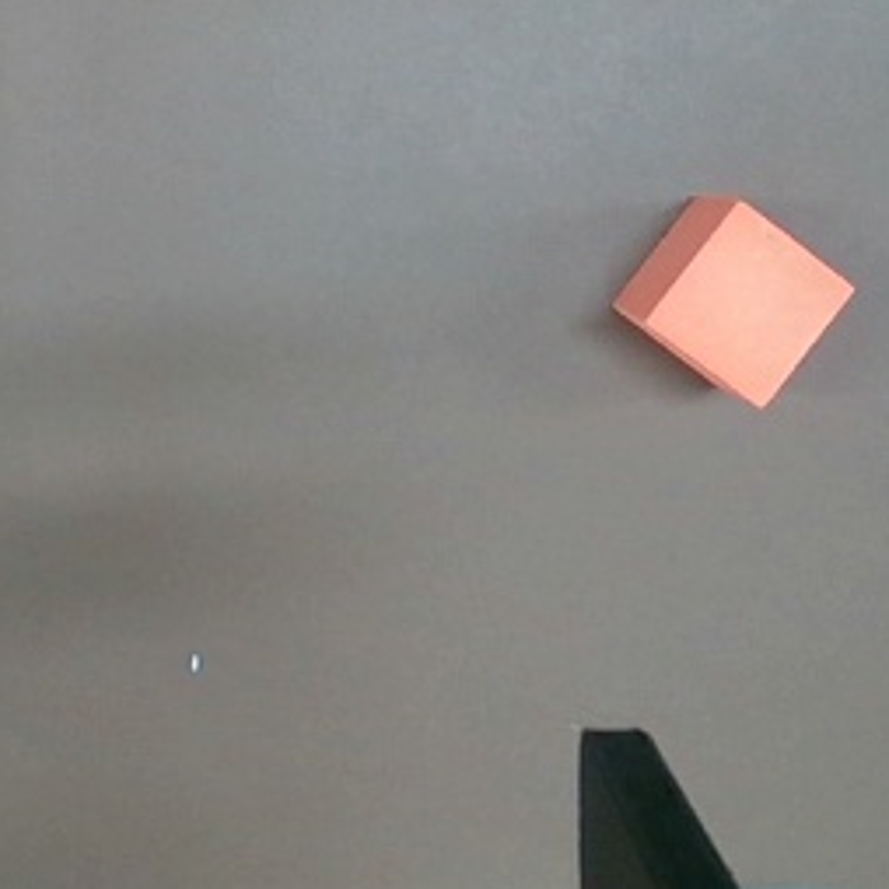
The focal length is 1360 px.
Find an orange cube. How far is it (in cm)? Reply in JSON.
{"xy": [733, 295], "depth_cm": 53.1}
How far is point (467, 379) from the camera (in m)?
0.60
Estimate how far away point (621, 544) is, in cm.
60.0
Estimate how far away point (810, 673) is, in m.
0.60
